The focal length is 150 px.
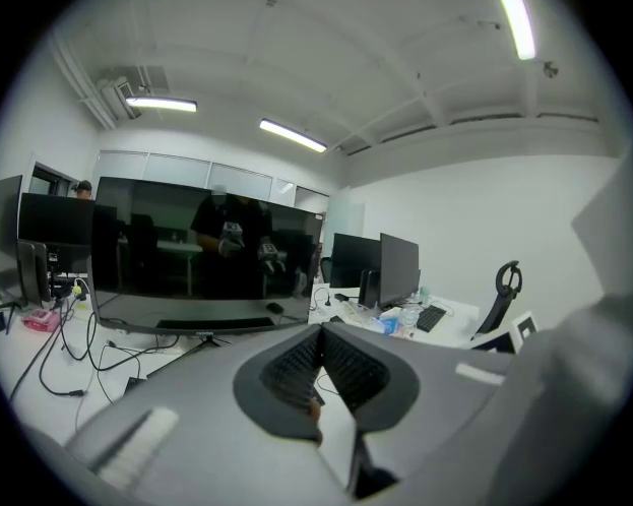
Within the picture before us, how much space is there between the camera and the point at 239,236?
0.34m

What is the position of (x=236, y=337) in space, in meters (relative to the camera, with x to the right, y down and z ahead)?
(-0.276, 0.294, 0.455)

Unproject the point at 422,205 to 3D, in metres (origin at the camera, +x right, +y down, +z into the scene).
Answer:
(1.579, -0.703, 1.971)

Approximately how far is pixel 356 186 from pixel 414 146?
1.44 meters

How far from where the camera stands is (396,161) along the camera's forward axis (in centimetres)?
236.5

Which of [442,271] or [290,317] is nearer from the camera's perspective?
[290,317]

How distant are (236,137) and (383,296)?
3.34m

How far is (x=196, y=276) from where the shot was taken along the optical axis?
29.6 centimetres

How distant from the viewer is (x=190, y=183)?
2.00 m

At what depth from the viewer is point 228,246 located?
32.8cm

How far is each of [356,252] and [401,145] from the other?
2.68m

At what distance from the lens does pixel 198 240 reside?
291 mm

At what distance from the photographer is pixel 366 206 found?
2.91 meters

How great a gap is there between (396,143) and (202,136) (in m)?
3.57

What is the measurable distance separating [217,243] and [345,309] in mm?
764

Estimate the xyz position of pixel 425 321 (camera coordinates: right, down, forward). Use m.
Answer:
(0.604, 0.384, 0.708)

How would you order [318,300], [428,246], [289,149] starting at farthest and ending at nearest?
[289,149], [428,246], [318,300]

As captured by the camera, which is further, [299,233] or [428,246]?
[428,246]

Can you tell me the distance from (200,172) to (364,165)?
325.1cm

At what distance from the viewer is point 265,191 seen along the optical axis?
272.1cm

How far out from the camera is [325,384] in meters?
0.34

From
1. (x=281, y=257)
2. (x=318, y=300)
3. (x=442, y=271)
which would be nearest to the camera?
(x=281, y=257)

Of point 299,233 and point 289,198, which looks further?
point 289,198
